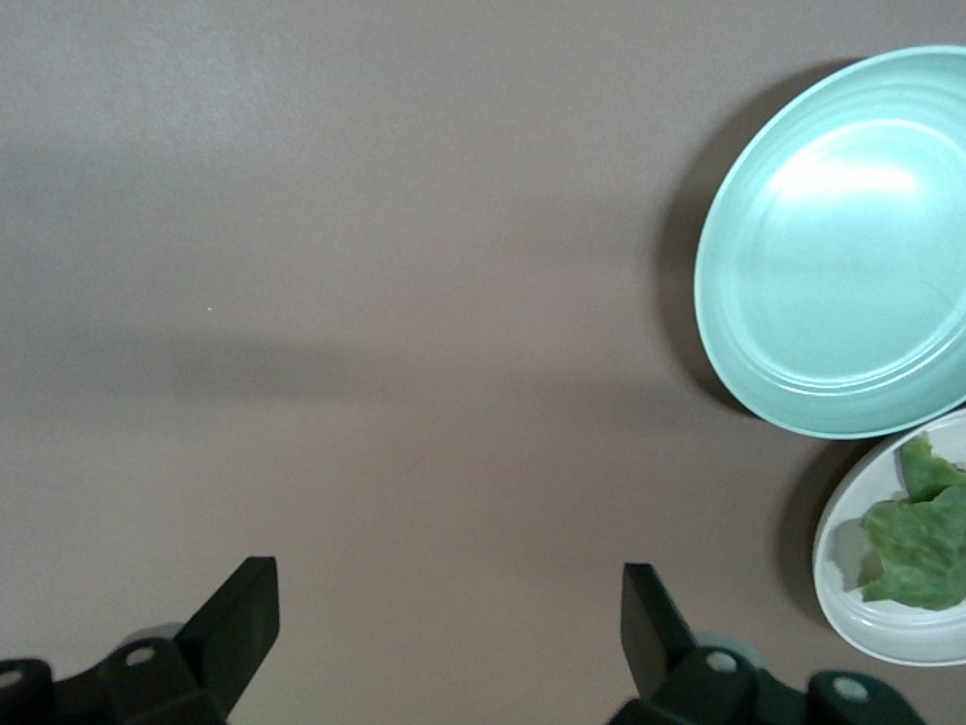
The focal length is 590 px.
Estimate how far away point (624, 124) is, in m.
0.29
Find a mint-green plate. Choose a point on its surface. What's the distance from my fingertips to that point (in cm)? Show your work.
Where the fingertips would meet: at (451, 590), depth ≈ 16.4 cm
Mint-green plate: at (830, 275), depth ≈ 31.9 cm
Ahead = object depth - fingertip depth = 31.9 - 16.4 = 15.5 cm
Right of the fingertips ≈ 19.9 cm
Down from the fingertips ≈ -11.4 cm
Distance = √(ahead² + right² + down²) = √(15.5² + 19.9² + (-11.4)²) = 27.7 cm
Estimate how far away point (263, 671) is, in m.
0.41
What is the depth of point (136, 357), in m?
0.33
